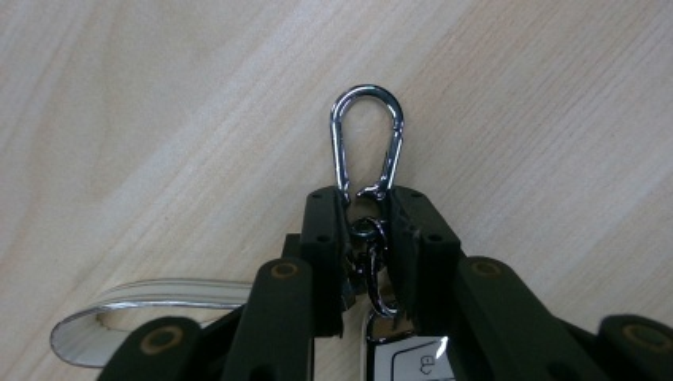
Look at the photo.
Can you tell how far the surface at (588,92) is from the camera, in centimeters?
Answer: 10.3
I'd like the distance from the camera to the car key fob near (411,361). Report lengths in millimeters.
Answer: 88
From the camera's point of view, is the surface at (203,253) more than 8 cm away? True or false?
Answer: true
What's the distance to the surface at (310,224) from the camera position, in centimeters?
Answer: 7.8
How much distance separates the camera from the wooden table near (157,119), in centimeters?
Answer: 10.7
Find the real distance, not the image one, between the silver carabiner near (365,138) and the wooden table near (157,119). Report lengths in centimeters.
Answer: 6.5
